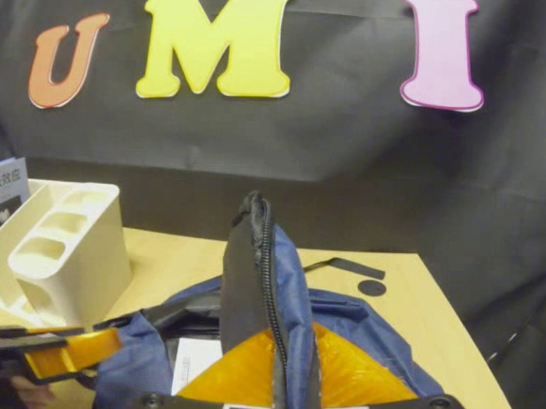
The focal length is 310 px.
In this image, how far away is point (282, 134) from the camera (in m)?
0.598

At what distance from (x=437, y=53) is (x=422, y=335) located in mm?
564

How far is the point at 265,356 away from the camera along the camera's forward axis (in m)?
0.111

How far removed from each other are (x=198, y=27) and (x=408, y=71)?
1.478 ft

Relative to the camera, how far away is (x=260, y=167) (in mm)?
625

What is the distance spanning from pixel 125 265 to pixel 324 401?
51.4cm

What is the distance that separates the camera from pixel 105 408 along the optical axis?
229 mm

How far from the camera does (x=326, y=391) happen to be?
0.267 ft

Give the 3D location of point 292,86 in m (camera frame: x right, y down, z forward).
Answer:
(0.036, -0.263, 0.565)

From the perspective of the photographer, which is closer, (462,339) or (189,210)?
(462,339)

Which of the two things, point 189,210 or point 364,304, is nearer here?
point 364,304

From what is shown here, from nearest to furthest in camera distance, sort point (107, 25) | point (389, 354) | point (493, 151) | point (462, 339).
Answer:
point (389, 354), point (462, 339), point (493, 151), point (107, 25)

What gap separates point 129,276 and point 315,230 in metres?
0.399

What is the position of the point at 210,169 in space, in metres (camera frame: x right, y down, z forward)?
(-0.134, -0.087, 0.647)

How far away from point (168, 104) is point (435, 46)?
1.860 ft

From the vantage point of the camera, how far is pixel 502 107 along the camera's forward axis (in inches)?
18.19

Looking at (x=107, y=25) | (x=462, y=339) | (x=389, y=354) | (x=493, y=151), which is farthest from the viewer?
(x=107, y=25)

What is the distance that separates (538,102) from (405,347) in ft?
1.956

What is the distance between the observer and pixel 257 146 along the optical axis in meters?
0.616

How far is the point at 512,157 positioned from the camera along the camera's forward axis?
494 millimetres

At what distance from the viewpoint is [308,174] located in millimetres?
609

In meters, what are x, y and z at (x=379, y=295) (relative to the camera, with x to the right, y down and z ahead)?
(0.194, 0.189, 0.519)

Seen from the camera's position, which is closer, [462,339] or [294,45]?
[462,339]
